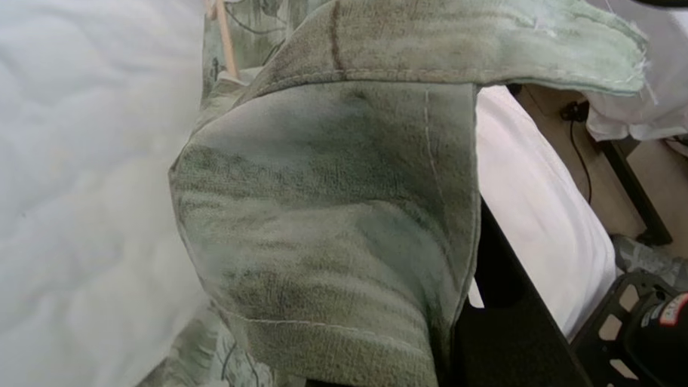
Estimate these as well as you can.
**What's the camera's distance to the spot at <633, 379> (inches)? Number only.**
18.7

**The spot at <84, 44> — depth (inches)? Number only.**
15.8

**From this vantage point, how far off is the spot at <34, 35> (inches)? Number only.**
15.3

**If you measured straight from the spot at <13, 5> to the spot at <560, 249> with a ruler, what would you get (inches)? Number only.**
21.8

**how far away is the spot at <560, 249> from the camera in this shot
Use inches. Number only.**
20.8

